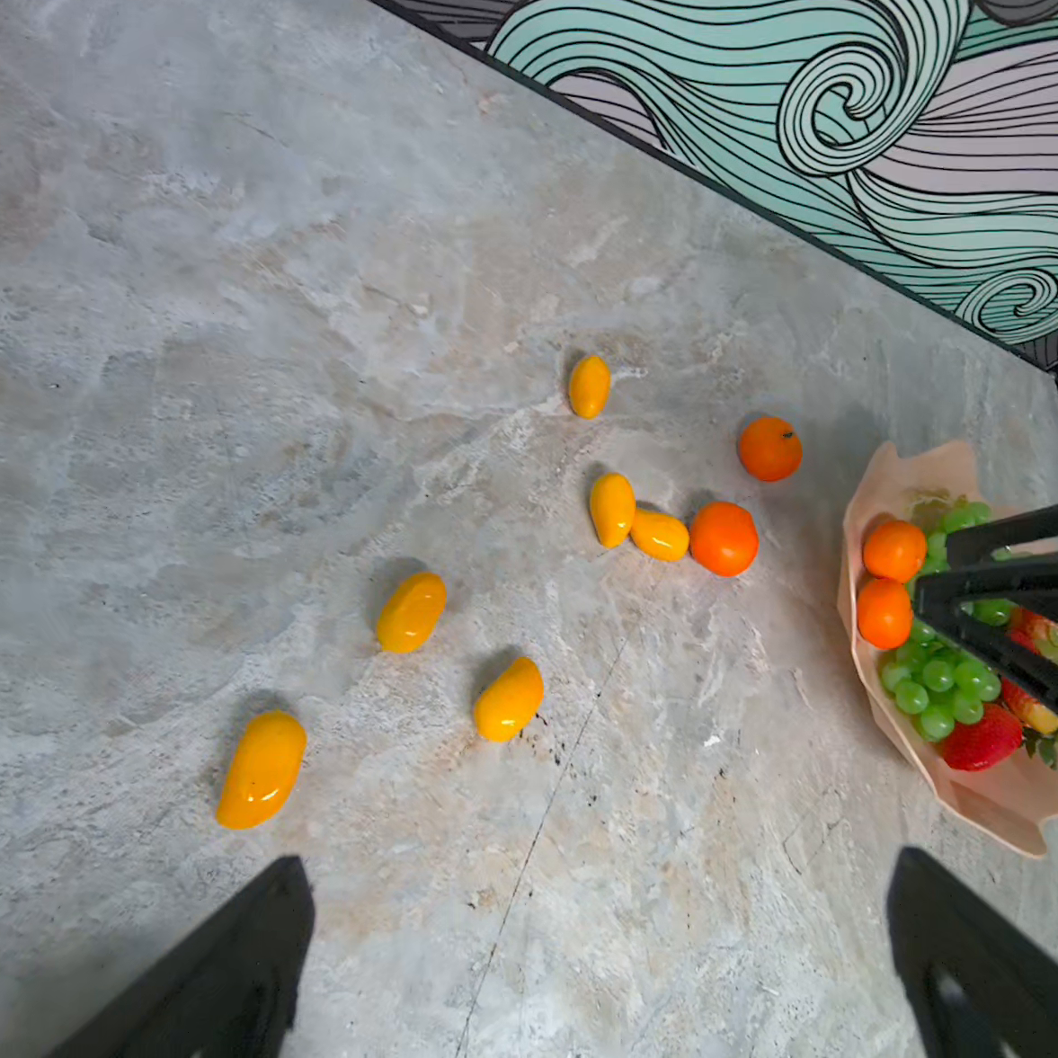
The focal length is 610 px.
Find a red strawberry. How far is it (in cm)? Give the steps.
Pixel: (984, 741)
Edge pixels: (948, 763), (1015, 717)
Apparent size = √((1015 − 948)² + (763 − 717)²) = 81 px
Actual size ≈ 5.0 cm
Depth = focal length × actual size / apparent size = 610 × 5.0 / 81 = 37.7 cm
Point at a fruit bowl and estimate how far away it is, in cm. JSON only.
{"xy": [1020, 794], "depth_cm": 38.0}
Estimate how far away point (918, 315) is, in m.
0.60
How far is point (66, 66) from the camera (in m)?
0.29
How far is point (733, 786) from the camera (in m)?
0.34
